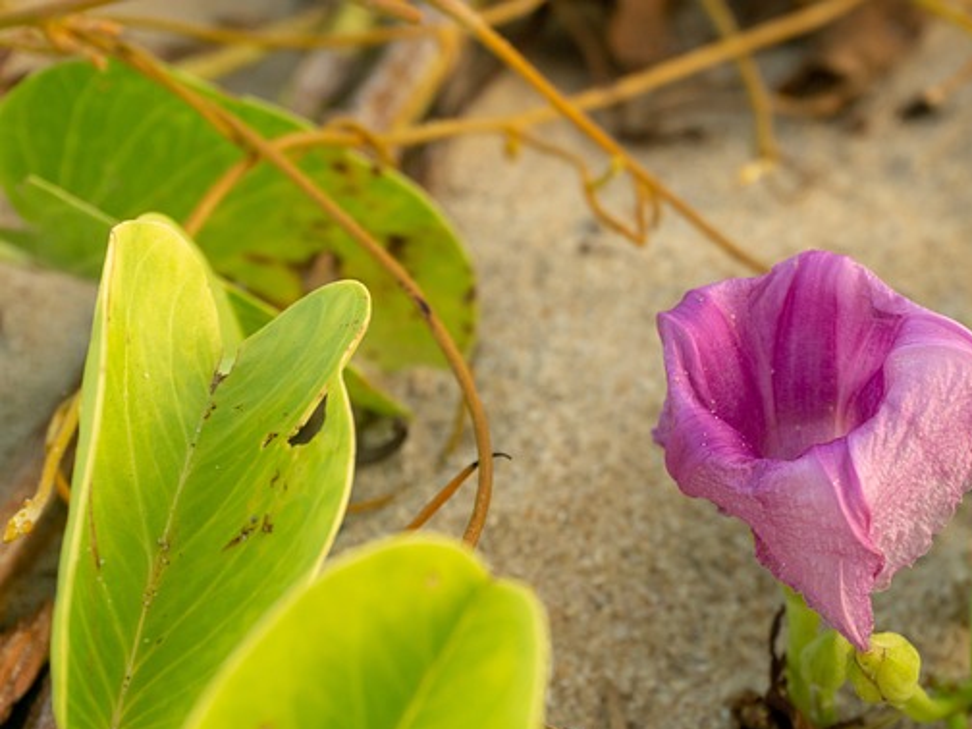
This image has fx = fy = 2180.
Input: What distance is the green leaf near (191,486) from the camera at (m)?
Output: 0.305 m.
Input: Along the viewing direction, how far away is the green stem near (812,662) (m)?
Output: 0.320 m.
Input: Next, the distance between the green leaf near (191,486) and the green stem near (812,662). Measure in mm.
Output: 94 mm.
